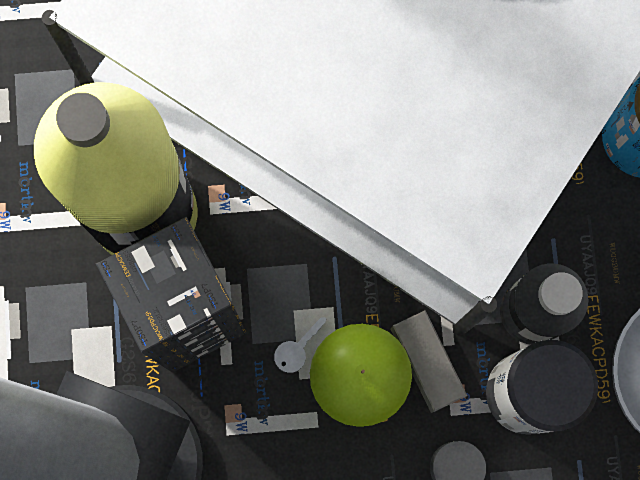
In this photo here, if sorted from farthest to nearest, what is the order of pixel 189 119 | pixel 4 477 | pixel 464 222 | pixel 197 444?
1. pixel 189 119
2. pixel 197 444
3. pixel 464 222
4. pixel 4 477

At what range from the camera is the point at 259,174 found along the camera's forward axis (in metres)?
1.09

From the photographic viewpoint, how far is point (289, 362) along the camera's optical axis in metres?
1.07

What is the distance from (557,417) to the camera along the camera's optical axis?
0.95 m

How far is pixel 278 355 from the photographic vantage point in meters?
1.07

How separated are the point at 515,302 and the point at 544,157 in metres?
0.13

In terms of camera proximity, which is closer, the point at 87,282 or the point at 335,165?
the point at 335,165

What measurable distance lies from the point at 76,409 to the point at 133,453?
0.10 m

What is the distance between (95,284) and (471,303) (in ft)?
1.01

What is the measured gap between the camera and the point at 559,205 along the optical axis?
1.10 m

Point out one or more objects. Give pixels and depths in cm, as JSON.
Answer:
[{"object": "can", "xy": [542, 388], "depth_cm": 95.1}, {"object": "bottle", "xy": [544, 304], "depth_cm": 96.2}]

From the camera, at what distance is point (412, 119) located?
93.0cm

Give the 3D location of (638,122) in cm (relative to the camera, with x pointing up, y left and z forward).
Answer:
(9.0, -24.3, 100.6)

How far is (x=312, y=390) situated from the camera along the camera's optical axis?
1.03 m

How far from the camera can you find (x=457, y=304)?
107.4 centimetres

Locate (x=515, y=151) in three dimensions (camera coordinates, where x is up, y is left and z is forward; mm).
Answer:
(62, -137, 927)

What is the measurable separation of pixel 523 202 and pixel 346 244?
20.2 cm

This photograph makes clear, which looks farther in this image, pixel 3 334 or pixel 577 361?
pixel 3 334
